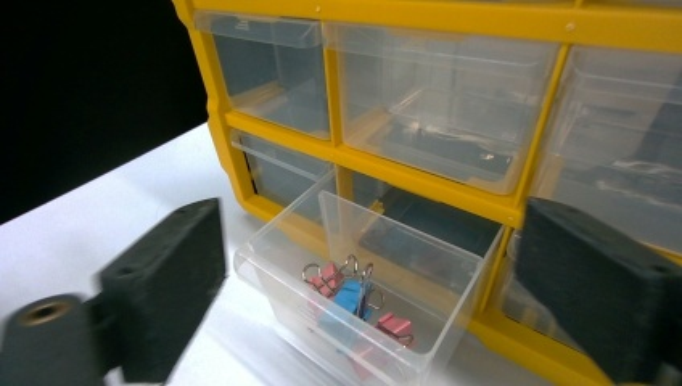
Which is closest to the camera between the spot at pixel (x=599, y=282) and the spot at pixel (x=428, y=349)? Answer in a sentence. The closer one is the spot at pixel (x=599, y=282).
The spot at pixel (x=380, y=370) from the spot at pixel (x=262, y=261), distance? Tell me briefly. Approximately 81 mm.
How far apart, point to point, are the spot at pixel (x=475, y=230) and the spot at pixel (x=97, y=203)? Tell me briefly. ~428 mm
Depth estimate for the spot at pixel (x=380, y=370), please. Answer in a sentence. The spot at pixel (x=380, y=370) sits about 152 mm away.
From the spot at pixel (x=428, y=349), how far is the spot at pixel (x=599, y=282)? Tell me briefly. Roughly 202 mm in a straight line.
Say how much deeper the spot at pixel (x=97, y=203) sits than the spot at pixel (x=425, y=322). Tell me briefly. 155 mm, approximately.
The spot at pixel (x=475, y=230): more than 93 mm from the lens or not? Yes
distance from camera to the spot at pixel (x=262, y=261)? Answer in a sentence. That's 190 mm.
